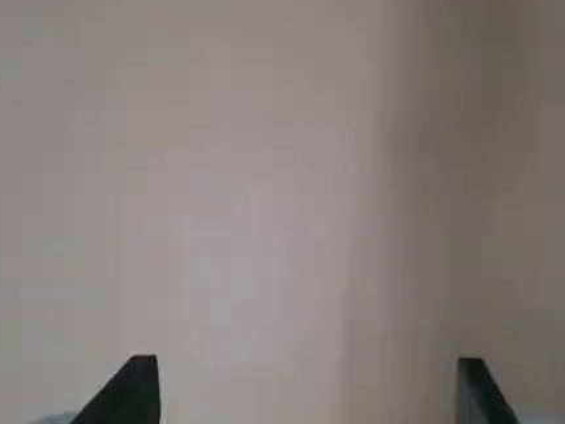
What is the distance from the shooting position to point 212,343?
24.93 inches

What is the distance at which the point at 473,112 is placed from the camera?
1.829ft

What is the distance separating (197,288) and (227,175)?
5.61 inches

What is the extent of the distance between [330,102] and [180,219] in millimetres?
225

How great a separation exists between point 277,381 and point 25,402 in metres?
0.320

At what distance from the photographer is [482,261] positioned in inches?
22.73

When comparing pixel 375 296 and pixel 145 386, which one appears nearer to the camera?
pixel 145 386

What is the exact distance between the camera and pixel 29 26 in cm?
61.0

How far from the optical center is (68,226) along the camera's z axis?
0.636 metres

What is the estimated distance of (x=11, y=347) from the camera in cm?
66.7

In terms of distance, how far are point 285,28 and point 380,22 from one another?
0.354 ft

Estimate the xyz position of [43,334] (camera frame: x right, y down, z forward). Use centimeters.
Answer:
(-29.2, 15.1, 65.9)

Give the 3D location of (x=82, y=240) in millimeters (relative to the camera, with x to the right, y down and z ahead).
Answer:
(-237, 34, 636)

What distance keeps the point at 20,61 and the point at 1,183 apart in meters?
0.145

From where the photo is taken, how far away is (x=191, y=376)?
0.642 metres

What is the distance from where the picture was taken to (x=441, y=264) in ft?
1.916

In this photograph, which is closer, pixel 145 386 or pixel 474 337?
pixel 145 386

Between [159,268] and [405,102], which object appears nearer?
[405,102]

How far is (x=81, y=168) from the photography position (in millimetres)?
624

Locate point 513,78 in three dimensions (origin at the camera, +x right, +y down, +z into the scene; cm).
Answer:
(26.2, -15.2, 54.7)

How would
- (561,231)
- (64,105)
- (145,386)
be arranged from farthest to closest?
(64,105), (561,231), (145,386)

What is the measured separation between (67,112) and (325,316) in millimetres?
387

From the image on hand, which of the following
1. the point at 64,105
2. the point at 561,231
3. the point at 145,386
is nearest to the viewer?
the point at 145,386
